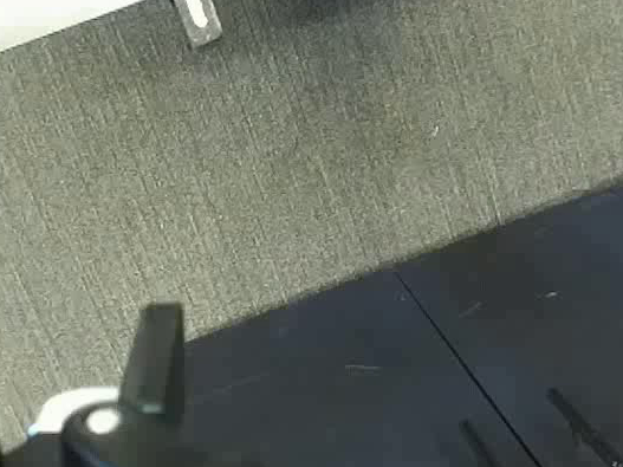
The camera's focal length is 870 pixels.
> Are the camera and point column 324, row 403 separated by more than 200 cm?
no
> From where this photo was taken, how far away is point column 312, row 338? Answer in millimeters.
roughly 1174 mm
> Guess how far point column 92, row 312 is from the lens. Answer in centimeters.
roughly 133.7 cm
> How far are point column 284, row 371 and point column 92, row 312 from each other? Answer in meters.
roughly 0.389 m
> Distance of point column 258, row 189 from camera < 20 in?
no
